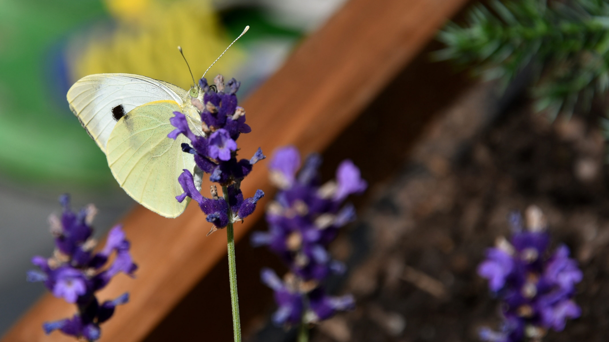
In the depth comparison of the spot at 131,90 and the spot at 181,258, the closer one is the spot at 131,90.
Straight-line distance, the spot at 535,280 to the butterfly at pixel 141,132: 8.8 centimetres.
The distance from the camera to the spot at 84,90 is 16.2 centimetres.
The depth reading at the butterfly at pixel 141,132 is 16.5 centimetres.
